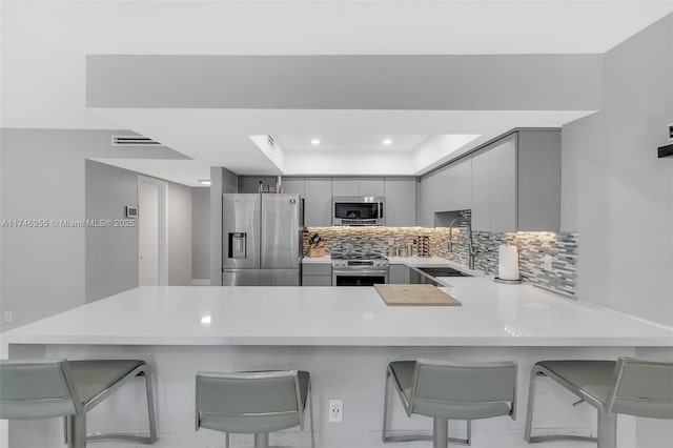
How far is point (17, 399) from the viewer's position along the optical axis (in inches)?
49.5

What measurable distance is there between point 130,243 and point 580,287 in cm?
495

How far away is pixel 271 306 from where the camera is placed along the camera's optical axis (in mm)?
1950

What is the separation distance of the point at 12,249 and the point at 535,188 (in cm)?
509

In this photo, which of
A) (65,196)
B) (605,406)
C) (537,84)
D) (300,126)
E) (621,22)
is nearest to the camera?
(605,406)

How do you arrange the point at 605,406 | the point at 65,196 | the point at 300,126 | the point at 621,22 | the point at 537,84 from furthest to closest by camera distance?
the point at 65,196, the point at 300,126, the point at 537,84, the point at 621,22, the point at 605,406

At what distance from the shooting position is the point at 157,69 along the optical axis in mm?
1840

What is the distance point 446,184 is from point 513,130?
4.32ft

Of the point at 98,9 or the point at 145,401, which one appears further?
the point at 145,401

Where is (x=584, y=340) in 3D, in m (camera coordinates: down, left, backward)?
(0.53, -1.13, -1.45)

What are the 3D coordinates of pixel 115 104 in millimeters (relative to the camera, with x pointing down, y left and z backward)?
(-690, 1280, -1850)

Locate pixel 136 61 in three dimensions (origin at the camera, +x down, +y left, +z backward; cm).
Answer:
(-93, 115, -184)

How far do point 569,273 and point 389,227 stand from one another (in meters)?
2.88

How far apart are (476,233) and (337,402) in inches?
98.3

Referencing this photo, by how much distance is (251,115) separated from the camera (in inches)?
78.3

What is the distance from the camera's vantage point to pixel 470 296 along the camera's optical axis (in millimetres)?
2258

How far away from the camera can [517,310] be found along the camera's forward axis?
73.7 inches

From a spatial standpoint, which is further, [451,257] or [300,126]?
[451,257]

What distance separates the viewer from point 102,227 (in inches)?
148

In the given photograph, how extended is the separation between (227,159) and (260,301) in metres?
1.86

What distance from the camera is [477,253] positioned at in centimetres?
348

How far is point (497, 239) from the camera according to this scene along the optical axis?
3.11 meters

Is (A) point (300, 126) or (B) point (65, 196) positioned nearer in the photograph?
(A) point (300, 126)
